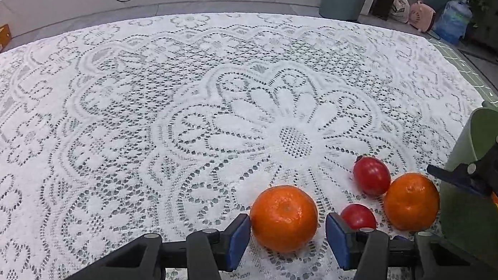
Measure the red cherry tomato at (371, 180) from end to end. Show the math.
Real size ≈ 3.2 cm
Endpoints: (371, 157), (371, 195)
Size in the image = 195 − 157 = 38 px
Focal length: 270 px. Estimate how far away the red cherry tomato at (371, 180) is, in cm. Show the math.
Distance = focal length × real size ÷ size in the image = 270 × 3.2 ÷ 38 = 22.7 cm
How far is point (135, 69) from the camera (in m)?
0.260
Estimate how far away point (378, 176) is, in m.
0.210
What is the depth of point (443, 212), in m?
0.205
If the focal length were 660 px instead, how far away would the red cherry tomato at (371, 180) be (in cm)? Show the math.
Distance = focal length × real size ÷ size in the image = 660 × 3.2 ÷ 38 = 55.6 cm
